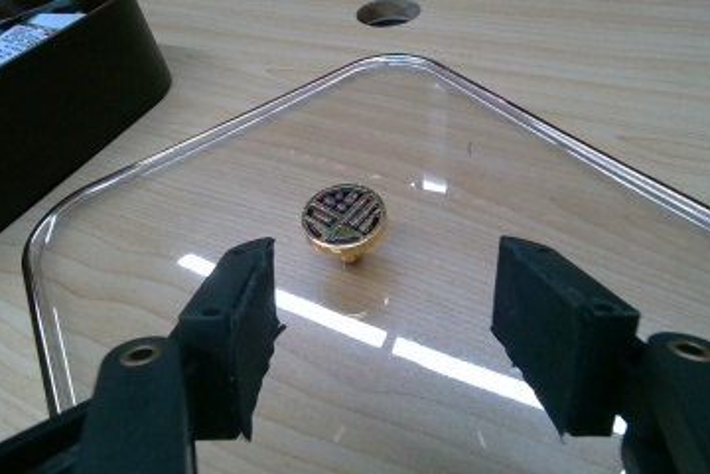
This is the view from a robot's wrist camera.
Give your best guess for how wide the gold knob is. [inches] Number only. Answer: 1.3
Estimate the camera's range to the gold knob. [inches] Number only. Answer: 6.5
